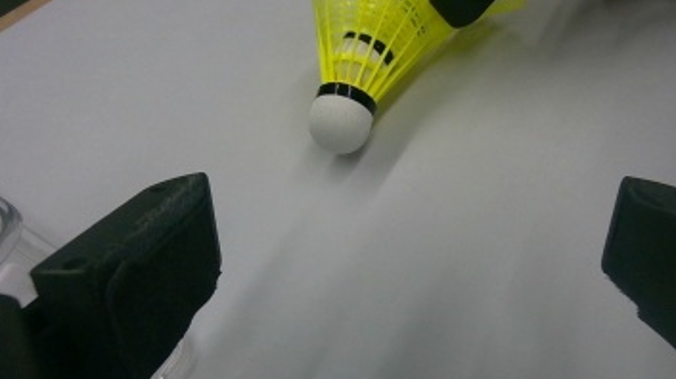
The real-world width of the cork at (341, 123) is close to 2.8 cm.
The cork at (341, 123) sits 17.5 cm from the camera.
